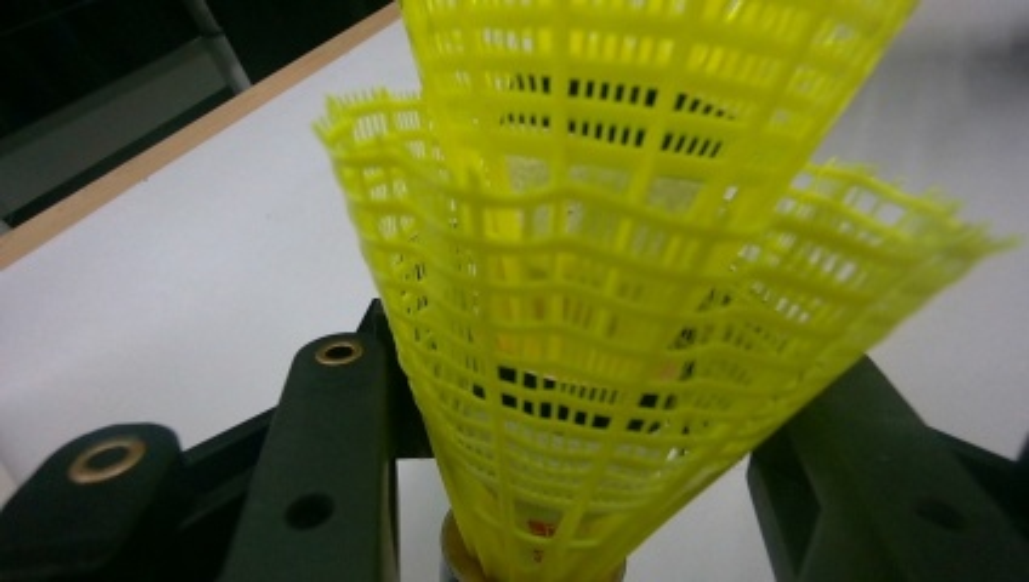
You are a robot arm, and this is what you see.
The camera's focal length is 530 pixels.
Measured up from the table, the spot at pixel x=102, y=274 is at 0 mm.
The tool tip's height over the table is 73 mm.
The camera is 154 mm above the table.
